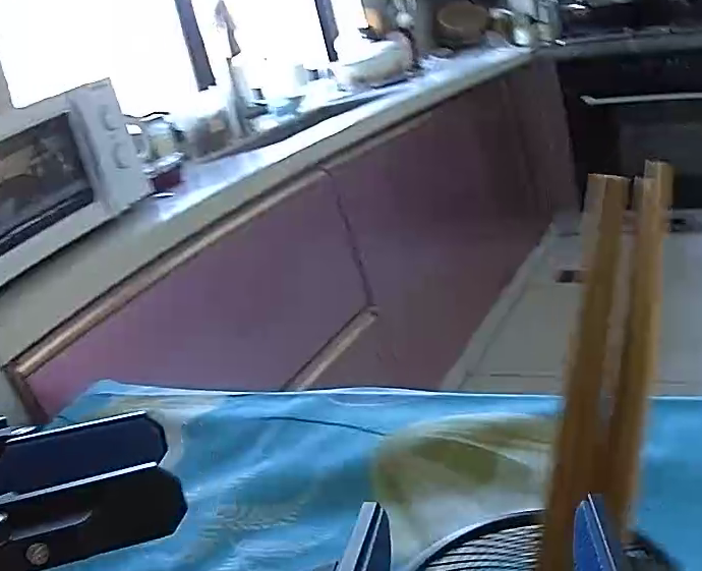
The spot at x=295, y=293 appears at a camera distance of 113.2 cm.
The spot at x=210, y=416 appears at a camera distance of 46.0 cm.
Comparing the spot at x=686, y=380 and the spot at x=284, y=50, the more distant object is the spot at x=284, y=50.
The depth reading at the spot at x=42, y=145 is 92.0 cm.
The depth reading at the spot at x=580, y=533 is 9.9 cm.
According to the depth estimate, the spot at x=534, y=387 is 159.5 cm from the camera.
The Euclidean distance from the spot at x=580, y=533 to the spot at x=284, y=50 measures 232.0 cm.
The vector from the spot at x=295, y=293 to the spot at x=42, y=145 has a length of 52.7 cm.
